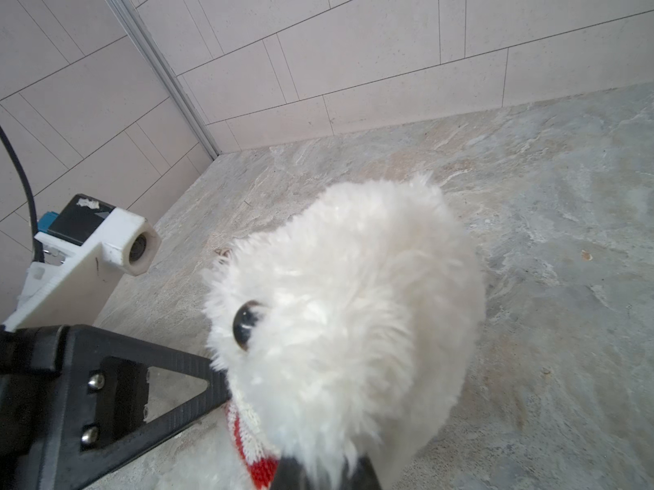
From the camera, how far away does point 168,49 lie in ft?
2.25

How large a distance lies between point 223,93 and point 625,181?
0.76 m

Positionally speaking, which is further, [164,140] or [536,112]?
[164,140]

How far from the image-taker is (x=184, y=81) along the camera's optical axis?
2.401 ft

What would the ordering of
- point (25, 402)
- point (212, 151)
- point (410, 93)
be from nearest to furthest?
point (25, 402)
point (410, 93)
point (212, 151)

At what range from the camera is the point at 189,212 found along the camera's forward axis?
632mm

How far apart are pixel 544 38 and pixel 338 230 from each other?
53.8cm

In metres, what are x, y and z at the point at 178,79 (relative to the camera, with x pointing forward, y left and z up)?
(0.734, 0.387, 0.401)

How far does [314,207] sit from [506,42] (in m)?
0.52

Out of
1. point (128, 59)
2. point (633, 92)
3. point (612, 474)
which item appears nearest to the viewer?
point (612, 474)

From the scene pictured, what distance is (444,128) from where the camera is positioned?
0.50 m

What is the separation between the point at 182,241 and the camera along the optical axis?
0.56 meters

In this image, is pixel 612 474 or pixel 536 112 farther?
pixel 536 112

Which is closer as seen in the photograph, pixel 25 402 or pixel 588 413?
pixel 25 402

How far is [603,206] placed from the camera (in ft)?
0.98

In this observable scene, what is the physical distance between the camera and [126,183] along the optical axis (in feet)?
2.19

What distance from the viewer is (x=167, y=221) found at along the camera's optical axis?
64.3 cm

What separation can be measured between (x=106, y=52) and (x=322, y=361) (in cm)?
85.8

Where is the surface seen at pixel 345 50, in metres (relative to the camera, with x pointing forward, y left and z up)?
(0.543, -0.033, 0.339)

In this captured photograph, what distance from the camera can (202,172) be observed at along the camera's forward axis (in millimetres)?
835

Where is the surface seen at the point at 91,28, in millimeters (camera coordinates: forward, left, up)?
(607, 504, 434)

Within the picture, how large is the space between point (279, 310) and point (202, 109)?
84.1cm

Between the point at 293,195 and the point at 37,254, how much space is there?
0.39 m
